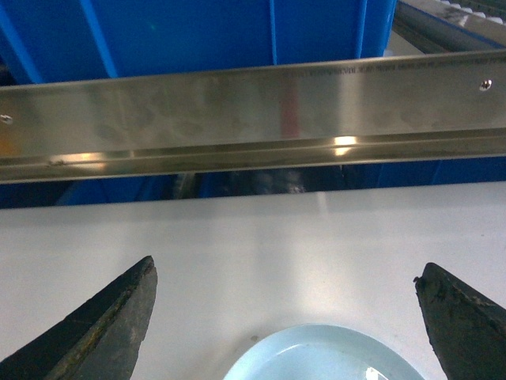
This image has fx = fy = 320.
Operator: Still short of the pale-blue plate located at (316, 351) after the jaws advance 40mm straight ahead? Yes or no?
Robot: yes
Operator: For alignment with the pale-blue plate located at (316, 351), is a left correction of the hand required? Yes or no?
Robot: no
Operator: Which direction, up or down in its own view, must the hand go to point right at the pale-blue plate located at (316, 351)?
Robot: down
